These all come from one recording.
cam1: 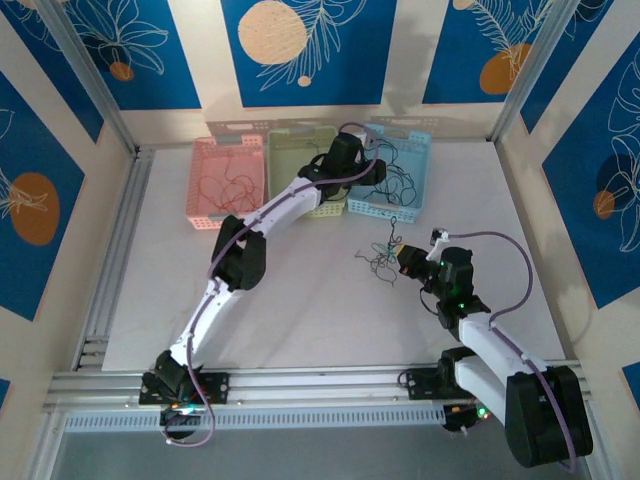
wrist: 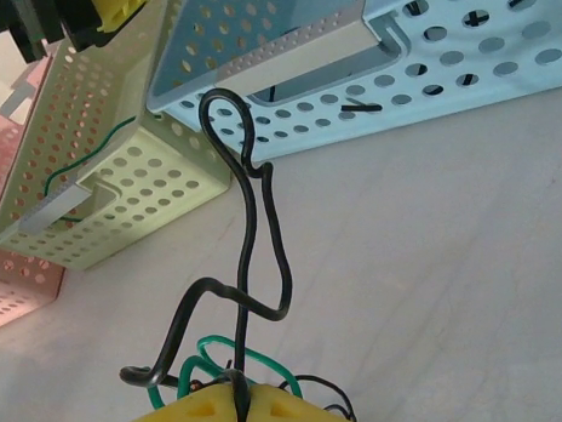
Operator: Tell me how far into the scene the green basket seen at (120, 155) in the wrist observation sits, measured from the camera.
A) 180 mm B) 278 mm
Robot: B
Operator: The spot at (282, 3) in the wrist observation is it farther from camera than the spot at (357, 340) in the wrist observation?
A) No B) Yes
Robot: B
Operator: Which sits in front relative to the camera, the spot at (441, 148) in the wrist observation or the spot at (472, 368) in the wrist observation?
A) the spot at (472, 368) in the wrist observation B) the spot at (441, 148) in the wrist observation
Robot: A
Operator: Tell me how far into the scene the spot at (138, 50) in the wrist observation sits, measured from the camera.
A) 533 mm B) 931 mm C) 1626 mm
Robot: A
